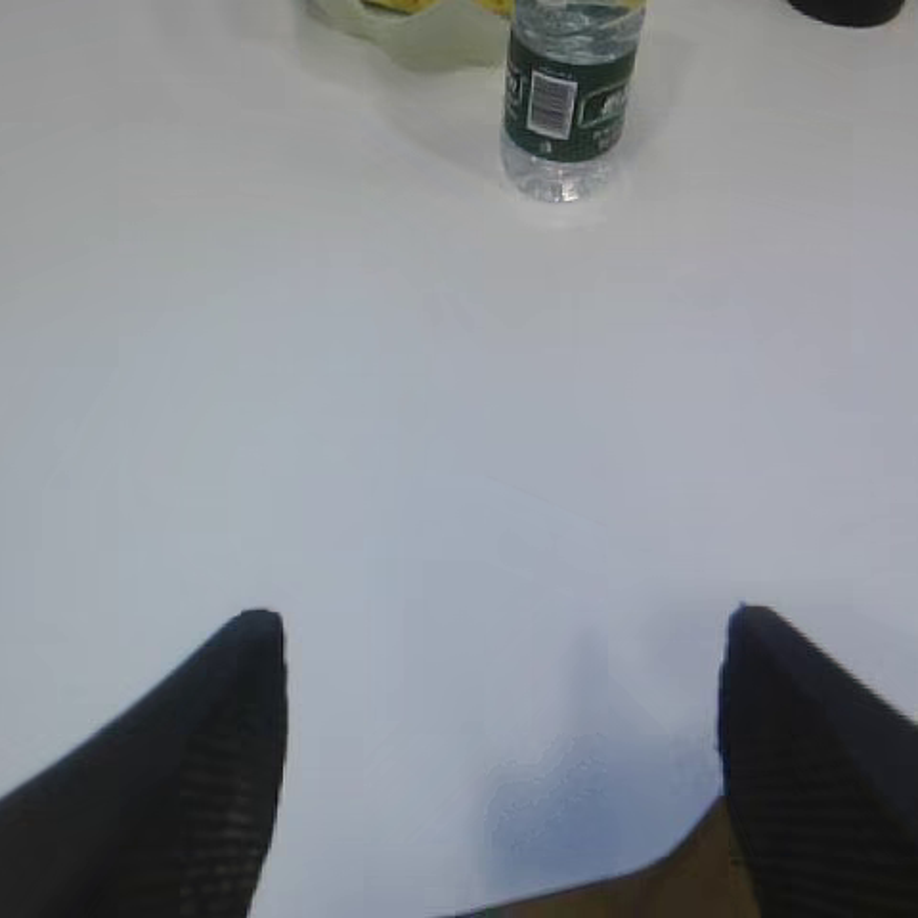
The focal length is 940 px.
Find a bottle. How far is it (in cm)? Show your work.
Location: (572, 48)
Endpoints: (506, 89), (623, 104)
Size in the image = sqrt((623 - 506)^2 + (104 - 89)^2) = 118 px
Actual size ≈ 5.6 cm
Depth = focal length * actual size / size in the image = 940 * 5.6 / 118 = 44.6 cm
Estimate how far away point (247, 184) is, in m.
0.479
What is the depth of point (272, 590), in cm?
35.0
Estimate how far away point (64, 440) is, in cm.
38.3
